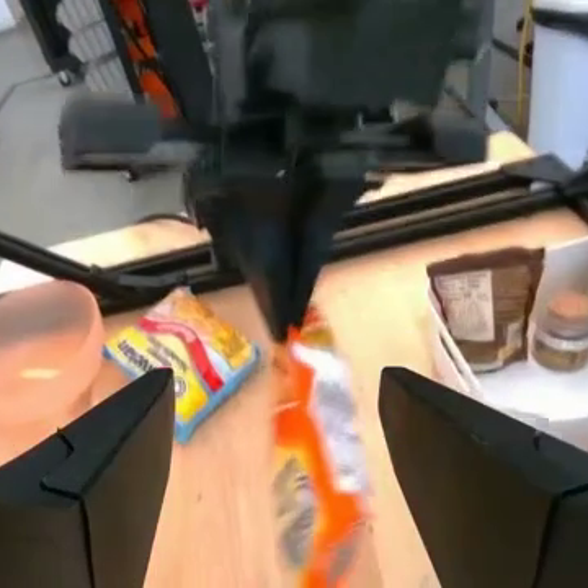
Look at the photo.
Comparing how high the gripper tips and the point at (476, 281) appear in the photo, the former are lower.
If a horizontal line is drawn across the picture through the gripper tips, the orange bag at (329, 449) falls below it.
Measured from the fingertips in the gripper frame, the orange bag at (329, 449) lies 2.9 cm to the right, 6.8 cm down and 7.1 cm forward.
